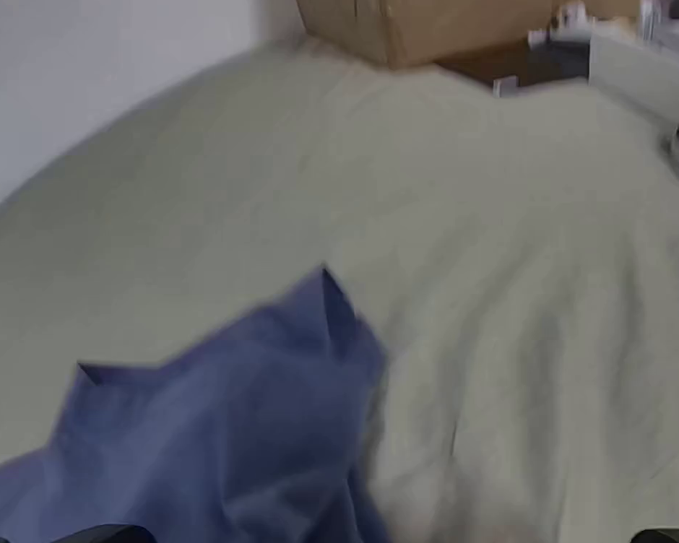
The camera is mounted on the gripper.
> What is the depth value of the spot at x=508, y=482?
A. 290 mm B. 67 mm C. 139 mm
C
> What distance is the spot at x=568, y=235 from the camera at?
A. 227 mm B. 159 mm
A
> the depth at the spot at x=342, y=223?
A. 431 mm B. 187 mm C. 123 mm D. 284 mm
D
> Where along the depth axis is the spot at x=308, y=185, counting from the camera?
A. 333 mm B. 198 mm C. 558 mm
A
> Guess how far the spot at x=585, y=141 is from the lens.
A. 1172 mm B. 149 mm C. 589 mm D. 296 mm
D
